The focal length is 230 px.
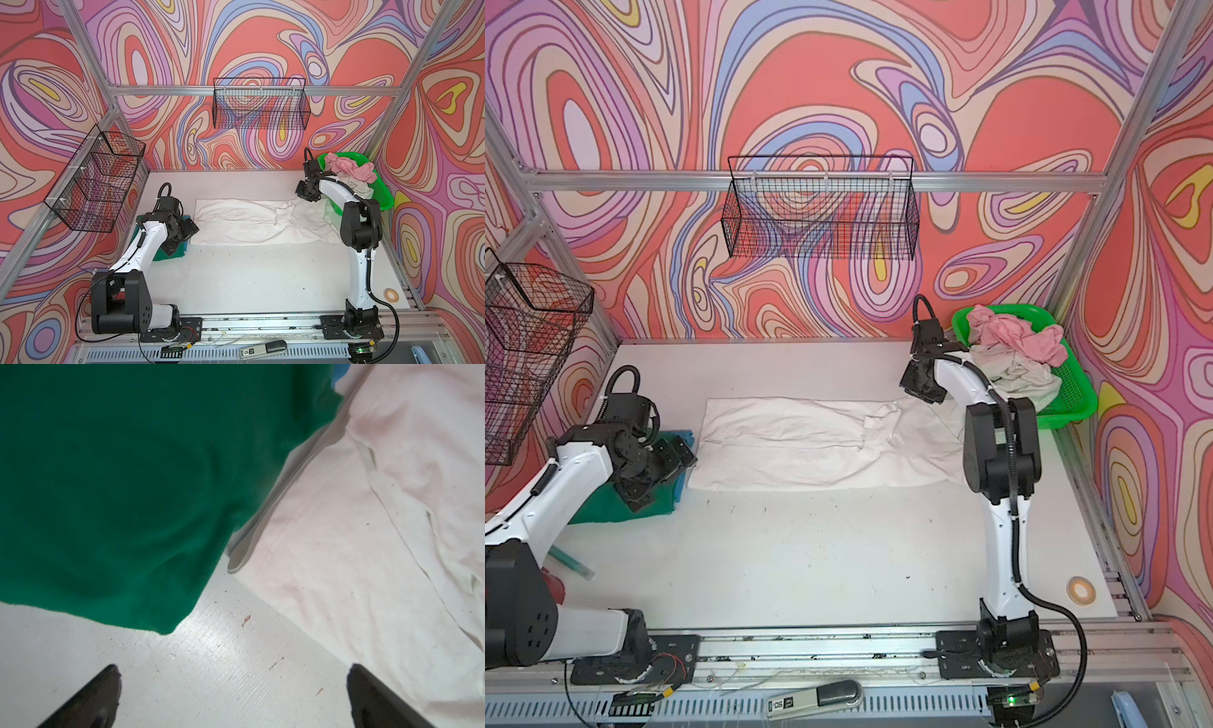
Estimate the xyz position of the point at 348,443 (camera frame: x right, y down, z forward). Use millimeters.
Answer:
(74, -67, 168)

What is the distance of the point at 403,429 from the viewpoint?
181 mm

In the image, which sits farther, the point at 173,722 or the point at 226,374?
the point at 173,722

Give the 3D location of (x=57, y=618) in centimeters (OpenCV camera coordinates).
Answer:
(-12.2, 4.5, 14.9)

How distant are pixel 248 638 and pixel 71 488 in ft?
0.52

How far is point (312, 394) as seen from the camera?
0.367ft

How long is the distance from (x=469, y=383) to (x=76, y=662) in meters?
0.35

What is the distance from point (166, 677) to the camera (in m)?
0.18

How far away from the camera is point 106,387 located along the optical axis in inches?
3.39

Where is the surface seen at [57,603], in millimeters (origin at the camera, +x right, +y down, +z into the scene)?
(-92, 26, 112)

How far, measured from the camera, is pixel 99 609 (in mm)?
119

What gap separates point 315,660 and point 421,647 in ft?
0.44

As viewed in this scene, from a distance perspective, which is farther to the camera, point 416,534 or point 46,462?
point 416,534

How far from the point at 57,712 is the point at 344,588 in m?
0.20

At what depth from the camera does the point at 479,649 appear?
29.7 cm

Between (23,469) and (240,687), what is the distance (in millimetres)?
208

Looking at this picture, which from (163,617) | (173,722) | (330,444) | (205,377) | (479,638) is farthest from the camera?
(479,638)

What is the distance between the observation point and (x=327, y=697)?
0.24 meters

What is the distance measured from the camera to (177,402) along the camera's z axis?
3.59 inches

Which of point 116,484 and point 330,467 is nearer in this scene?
point 116,484

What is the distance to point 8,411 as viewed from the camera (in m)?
0.08

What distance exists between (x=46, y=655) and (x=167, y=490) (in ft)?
0.48

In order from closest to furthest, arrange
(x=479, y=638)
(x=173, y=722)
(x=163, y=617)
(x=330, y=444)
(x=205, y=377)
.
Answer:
(x=205, y=377)
(x=163, y=617)
(x=330, y=444)
(x=173, y=722)
(x=479, y=638)
